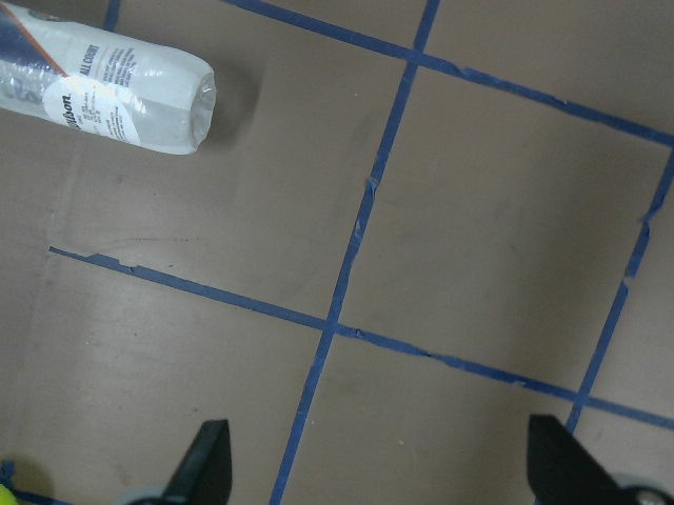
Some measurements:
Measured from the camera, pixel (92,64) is 33.2cm away.
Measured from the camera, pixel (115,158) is 40.7cm away.
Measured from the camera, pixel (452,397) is 43.9cm away.
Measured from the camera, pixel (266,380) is 43.5cm away.
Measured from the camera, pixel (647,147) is 41.0cm away.
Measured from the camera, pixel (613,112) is 40.5cm away.
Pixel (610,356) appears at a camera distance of 43.6cm.
